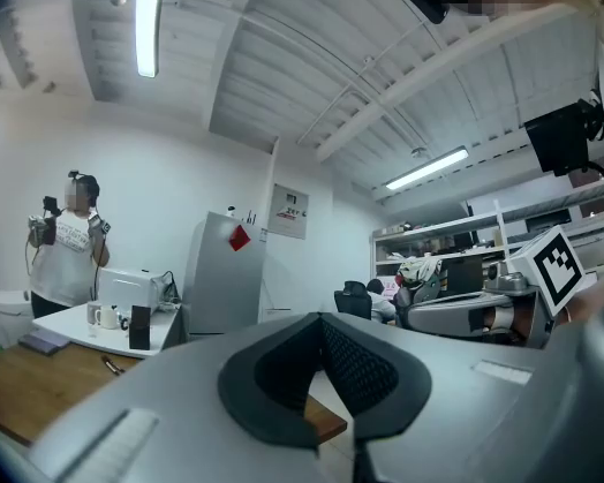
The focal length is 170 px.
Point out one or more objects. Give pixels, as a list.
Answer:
- marker [111,365]

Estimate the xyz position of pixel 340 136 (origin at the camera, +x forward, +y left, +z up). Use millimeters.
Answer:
(1872, -452, 1283)

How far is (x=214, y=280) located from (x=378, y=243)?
8.760 feet

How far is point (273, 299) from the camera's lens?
175.3 centimetres

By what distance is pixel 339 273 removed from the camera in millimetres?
2517

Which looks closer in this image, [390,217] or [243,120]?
[243,120]

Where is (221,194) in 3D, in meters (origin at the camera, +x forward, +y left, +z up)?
(1.836, 0.902, 0.518)

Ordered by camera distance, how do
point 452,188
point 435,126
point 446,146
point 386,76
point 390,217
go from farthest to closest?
point 390,217, point 452,188, point 446,146, point 435,126, point 386,76

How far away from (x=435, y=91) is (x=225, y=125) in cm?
249.5

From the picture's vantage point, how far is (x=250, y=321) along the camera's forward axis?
4.227 ft

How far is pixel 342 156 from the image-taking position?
7.956ft

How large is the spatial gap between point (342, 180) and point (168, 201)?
2586 millimetres

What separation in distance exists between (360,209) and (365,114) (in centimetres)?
175.7

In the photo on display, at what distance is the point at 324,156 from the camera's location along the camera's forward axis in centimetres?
225.3

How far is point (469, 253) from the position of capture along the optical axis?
5.206ft

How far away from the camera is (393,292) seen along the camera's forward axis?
7.272 feet

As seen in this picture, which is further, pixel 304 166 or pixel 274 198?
pixel 304 166

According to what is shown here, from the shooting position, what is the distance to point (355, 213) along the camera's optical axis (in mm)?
2944
